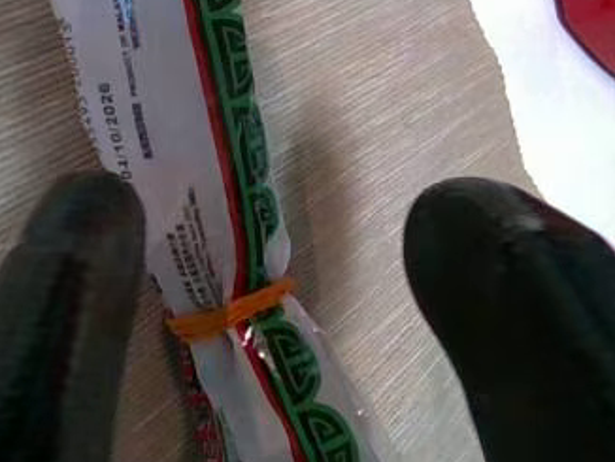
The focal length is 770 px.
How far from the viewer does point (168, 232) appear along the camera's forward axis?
0.400ft

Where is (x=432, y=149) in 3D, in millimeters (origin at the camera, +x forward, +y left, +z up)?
(194, -31, 21)

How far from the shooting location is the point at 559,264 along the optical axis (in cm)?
7.5

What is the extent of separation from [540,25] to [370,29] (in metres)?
0.09

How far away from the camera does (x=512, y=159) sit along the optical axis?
22.3 centimetres

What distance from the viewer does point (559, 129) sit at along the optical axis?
24.5 centimetres

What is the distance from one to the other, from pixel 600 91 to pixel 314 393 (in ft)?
0.61

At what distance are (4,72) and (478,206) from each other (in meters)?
0.07

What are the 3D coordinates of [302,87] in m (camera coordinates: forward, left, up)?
(0.161, 0.001, 0.031)

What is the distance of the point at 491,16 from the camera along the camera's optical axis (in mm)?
222

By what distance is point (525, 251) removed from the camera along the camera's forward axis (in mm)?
78

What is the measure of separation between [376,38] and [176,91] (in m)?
0.08

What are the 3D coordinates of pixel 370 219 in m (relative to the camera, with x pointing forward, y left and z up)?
(0.175, -0.014, 0.003)

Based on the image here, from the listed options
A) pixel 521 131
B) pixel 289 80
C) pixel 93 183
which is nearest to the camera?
pixel 93 183

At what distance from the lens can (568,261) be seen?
75 millimetres

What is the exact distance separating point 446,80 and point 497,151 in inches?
1.12

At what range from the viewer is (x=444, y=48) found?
0.20 metres

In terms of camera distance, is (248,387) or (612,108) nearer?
(248,387)

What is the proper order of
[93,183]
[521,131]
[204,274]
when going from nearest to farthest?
1. [93,183]
2. [204,274]
3. [521,131]

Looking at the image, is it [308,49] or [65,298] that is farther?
[308,49]

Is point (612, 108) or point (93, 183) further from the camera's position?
point (612, 108)

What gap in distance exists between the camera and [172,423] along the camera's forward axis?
0.14 metres

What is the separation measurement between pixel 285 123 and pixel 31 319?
9.8 centimetres
